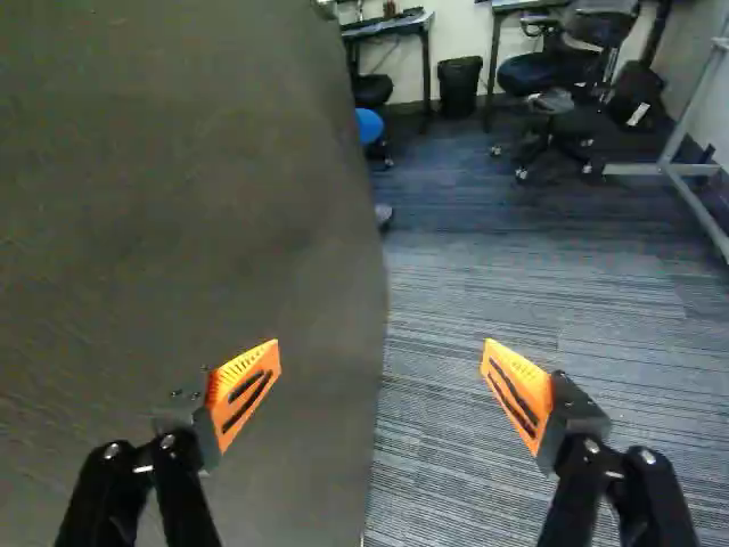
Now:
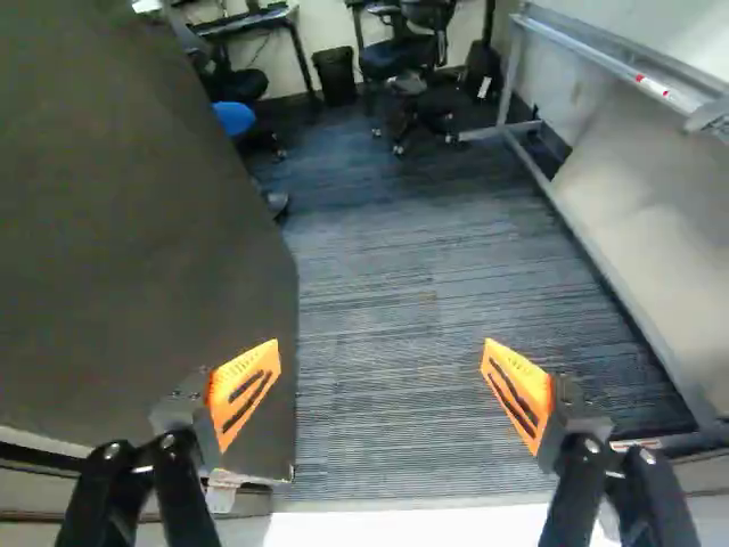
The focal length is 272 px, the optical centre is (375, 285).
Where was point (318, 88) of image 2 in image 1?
[436, 97]
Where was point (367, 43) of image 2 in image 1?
[505, 55]
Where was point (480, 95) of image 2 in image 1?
[630, 122]
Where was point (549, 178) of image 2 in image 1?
[726, 241]
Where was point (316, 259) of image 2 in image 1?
[413, 285]
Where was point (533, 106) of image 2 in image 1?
[707, 146]
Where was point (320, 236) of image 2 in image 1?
[421, 260]
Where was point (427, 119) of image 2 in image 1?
[560, 142]
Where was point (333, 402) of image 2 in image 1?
[416, 472]
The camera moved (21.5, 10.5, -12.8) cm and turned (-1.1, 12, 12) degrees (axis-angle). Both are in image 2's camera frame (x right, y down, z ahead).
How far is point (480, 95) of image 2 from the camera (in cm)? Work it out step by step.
In image 1: (630, 122)
Lens distortion: too large to triangulate
Depth ≈ 224.4 cm
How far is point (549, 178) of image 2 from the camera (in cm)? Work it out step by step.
In image 1: (726, 241)
Lens distortion: too large to triangulate
Depth ≈ 156.2 cm
